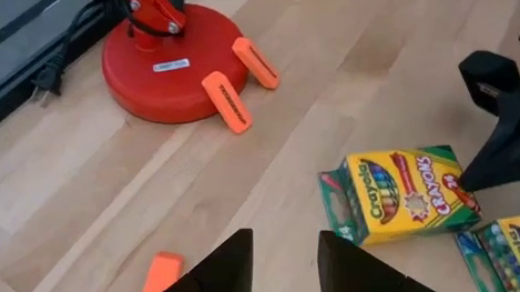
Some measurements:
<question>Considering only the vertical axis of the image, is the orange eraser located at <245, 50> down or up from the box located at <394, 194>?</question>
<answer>Up</answer>
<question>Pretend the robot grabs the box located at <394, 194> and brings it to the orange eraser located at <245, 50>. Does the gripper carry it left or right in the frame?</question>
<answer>Left</answer>
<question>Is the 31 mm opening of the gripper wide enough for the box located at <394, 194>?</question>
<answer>No</answer>
